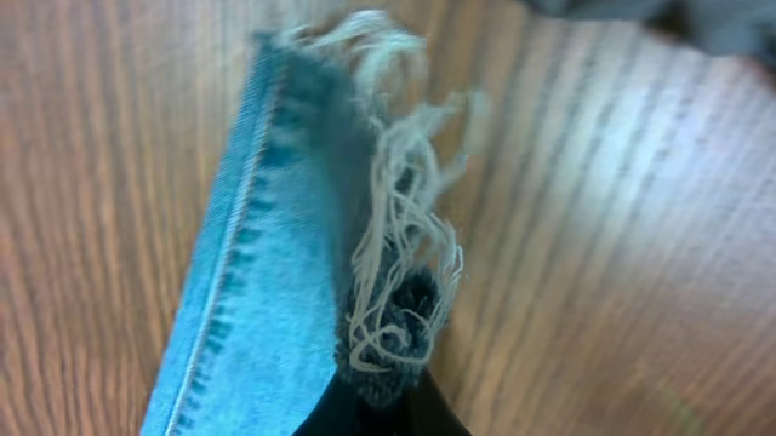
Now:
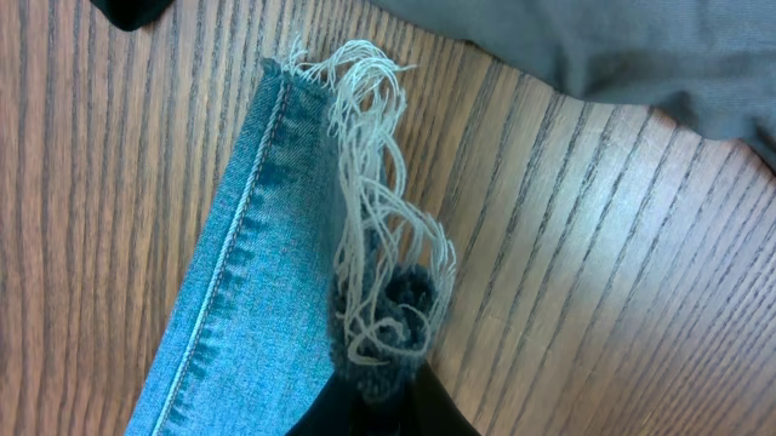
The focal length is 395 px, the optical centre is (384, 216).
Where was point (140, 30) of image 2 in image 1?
out of view
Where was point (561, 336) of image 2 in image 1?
[549, 284]
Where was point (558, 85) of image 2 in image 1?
[535, 4]
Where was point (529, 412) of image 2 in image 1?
[518, 360]
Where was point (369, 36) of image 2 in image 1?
out of view
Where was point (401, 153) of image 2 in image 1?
moved
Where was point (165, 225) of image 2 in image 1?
[126, 189]
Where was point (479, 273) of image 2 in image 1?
[457, 222]
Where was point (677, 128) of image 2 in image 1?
[677, 46]
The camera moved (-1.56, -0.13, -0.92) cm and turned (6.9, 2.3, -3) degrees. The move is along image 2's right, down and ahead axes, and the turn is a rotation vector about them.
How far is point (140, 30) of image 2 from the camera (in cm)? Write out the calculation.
Match in image 1: out of view, so can't triangulate
Depth ≈ 11.9 cm
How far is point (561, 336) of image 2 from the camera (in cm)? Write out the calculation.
Match in image 1: (549, 284)
Lens distortion: small
Without the rotation = (549, 284) rotated by (-6.9, -2.3, 3) degrees = (530, 341)
Parallax in x = 530 − 561 = -31 px
Pixels from centre = 530 − 384 = 146 px
Depth = (focal length × move right − pixels from centre × move ahead) / parallax = (395 × (-1.56) − 146 × (-0.92)) / (-31) = (-616.2 − (-134.32)) / (-31) = -481.88 / (-31) = 15.5 cm
